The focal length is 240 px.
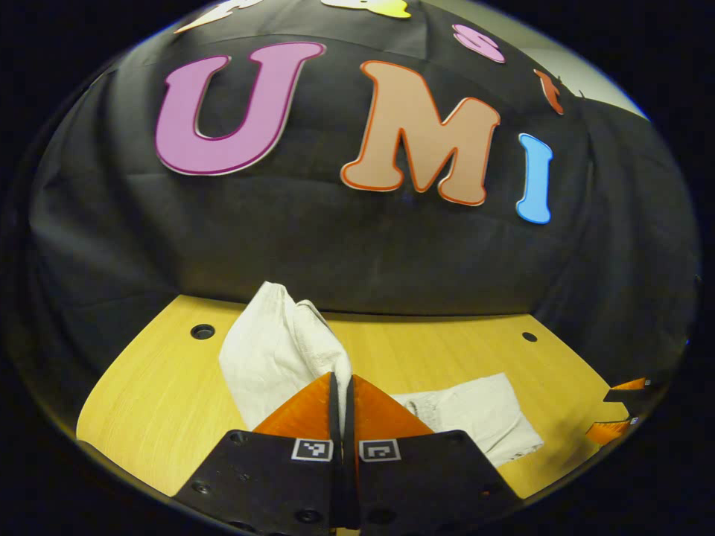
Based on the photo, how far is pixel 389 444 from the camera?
2.41 inches

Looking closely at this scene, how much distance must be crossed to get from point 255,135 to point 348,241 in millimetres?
281

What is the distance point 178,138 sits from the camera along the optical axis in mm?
272

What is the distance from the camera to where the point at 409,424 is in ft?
0.263

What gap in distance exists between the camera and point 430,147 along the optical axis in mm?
372

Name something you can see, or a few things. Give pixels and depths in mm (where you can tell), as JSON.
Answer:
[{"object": "table", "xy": [168, 387], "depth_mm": 251}, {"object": "trousers", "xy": [276, 351]}]

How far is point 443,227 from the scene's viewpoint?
1.543 feet

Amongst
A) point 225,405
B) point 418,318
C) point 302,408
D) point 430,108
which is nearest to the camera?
point 302,408

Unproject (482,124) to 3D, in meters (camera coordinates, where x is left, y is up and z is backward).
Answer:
(-0.264, 0.337, -0.358)

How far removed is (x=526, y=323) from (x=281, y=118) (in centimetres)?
92.4

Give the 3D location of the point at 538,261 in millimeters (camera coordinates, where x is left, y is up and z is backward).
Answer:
(-574, 25, -594)

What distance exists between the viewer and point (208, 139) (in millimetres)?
291

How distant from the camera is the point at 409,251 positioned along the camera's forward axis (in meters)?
0.489

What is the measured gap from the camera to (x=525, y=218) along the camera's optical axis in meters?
0.499

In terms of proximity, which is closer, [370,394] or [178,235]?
[370,394]

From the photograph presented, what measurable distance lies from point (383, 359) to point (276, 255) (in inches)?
12.49

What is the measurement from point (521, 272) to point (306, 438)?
742 millimetres
